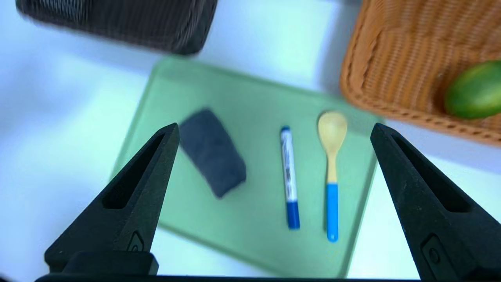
Question: Moving the center of a region of interest from the blue cap near (293, 216) over to the green lime, is the horizontal move to the left or right?
Answer: right

Question: In a left-right mirrored copy of this photo, which side shows the blue handle, left or right?
Answer: left

Question: From the camera's view, does putting your hand on the left side of the blue handle and pushing move the blue handle toward the green lime?
Answer: yes

